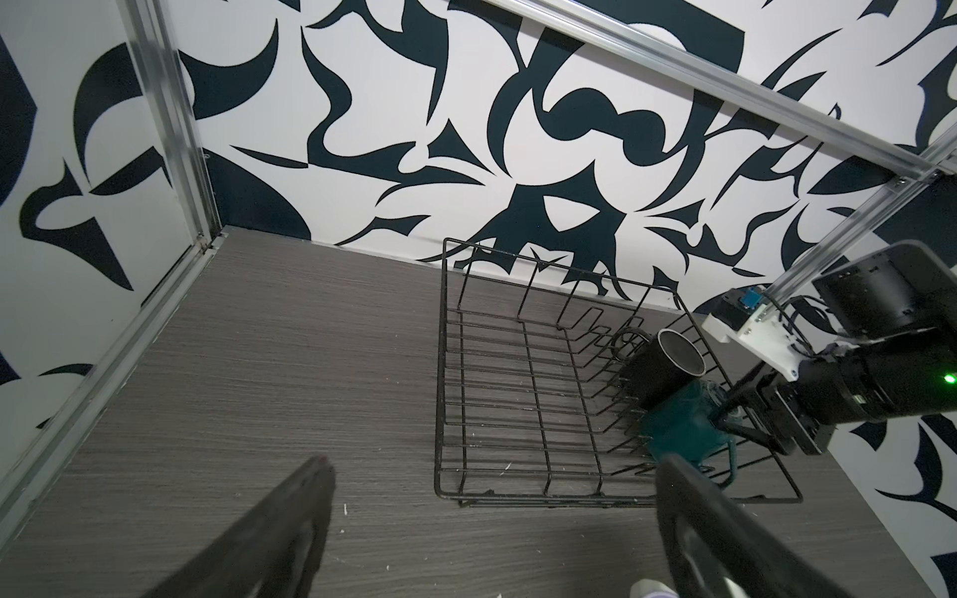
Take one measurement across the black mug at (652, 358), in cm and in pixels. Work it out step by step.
True size ≈ 11.6 cm
Edge pixels: (622, 379), (684, 337)
Size in the image = sqrt((684 - 622)^2 + (379 - 337)^2) = 75 px
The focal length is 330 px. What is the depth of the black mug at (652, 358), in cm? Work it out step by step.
Depth = focal length * true size / size in the image = 330 * 11.6 / 75 = 51.0 cm
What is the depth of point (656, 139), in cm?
55.4
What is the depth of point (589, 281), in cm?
73.6
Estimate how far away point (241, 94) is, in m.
0.424
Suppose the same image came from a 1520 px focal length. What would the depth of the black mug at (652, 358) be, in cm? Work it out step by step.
Depth = focal length * true size / size in the image = 1520 * 11.6 / 75 = 235.1 cm
